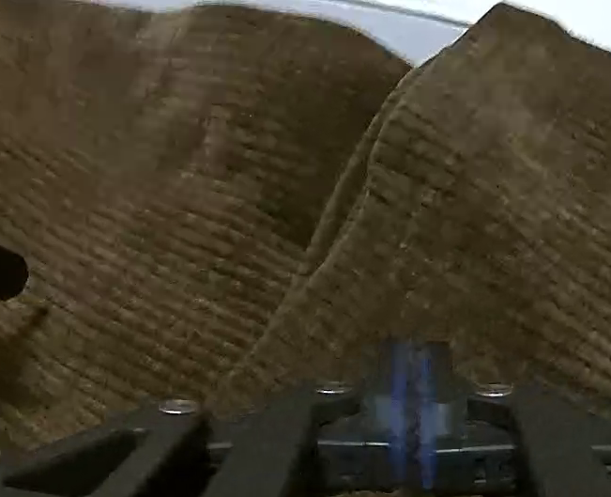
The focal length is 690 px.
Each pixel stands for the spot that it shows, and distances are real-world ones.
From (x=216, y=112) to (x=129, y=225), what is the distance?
2.39 inches

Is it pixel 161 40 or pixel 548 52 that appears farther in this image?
pixel 161 40

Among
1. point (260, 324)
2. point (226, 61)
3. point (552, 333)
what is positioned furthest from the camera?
point (226, 61)

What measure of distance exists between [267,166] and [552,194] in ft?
0.373

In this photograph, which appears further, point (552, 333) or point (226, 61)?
point (226, 61)

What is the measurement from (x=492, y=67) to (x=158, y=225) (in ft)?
0.498

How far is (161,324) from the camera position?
0.261 metres

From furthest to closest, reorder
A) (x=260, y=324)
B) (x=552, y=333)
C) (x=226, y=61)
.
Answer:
(x=226, y=61)
(x=260, y=324)
(x=552, y=333)

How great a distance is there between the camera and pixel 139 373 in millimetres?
252

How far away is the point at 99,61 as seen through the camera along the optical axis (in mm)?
353

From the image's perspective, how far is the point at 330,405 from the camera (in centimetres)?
10.1

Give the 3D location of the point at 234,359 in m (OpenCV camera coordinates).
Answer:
(-0.026, 0.039, 0.250)

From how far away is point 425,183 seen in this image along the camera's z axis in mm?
235

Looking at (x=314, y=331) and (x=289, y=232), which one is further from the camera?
(x=289, y=232)

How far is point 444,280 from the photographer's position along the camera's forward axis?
0.747 ft

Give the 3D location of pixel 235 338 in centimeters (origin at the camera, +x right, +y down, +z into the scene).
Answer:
(-2.6, 3.3, 25.5)

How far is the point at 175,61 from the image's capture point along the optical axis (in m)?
0.320

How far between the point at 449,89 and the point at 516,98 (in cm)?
3.1

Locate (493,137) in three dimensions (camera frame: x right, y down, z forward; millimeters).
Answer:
(66, -39, 243)

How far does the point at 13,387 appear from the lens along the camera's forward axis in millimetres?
252

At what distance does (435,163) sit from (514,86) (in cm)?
6.3

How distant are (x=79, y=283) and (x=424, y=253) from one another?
140mm

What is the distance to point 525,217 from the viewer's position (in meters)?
0.227
